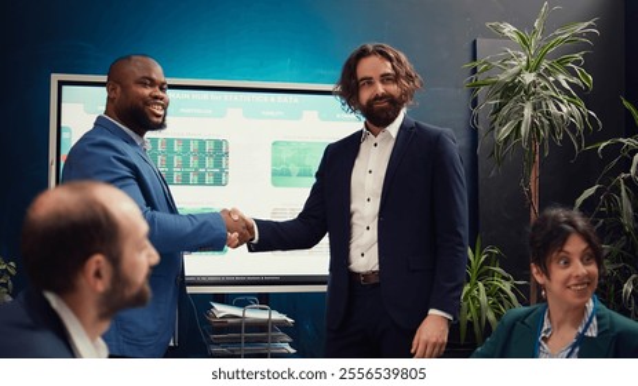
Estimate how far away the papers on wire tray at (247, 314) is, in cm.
261.1
